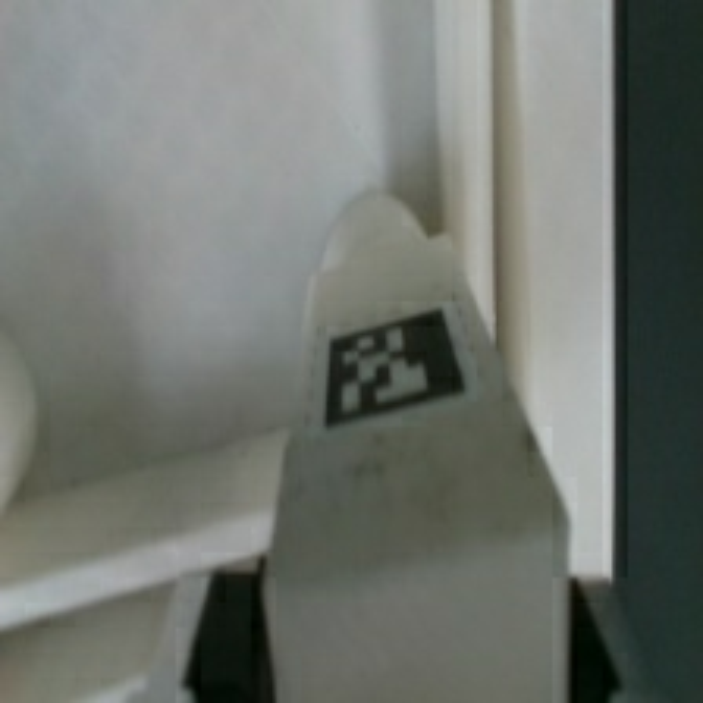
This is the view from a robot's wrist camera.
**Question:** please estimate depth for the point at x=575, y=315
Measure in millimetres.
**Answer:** Maybe 118 millimetres.

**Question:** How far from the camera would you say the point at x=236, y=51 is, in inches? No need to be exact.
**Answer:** The depth is 5 inches.

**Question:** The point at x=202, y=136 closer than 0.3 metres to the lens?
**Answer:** yes

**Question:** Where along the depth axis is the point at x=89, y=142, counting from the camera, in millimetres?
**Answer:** Its depth is about 129 millimetres.

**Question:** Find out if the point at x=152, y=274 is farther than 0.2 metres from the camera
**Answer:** no

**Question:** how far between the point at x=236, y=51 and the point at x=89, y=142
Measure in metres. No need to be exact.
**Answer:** Approximately 0.04 metres.

